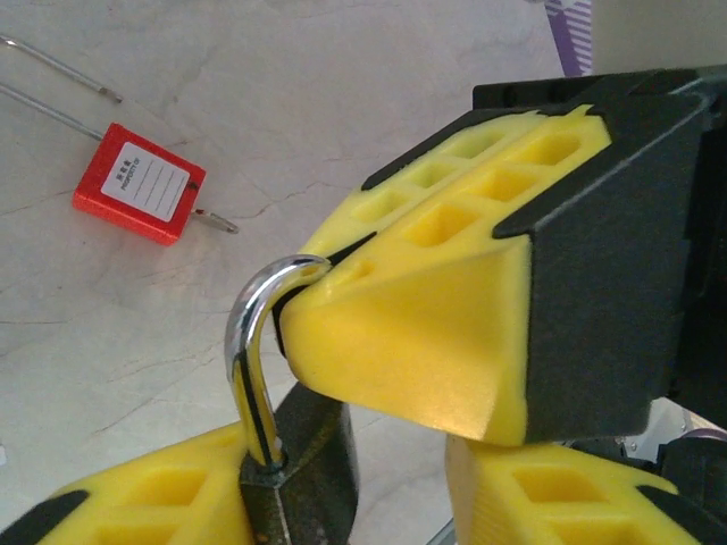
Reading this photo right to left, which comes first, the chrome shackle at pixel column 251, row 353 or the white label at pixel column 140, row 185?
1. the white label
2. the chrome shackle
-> 2
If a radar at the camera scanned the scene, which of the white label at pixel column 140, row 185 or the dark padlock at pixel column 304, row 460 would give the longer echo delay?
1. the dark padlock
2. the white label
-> 2
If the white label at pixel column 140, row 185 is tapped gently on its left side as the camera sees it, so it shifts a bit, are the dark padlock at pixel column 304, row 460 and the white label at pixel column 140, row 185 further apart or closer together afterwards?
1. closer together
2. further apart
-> 1
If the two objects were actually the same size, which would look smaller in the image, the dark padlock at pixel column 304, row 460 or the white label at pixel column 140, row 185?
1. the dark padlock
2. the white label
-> 2
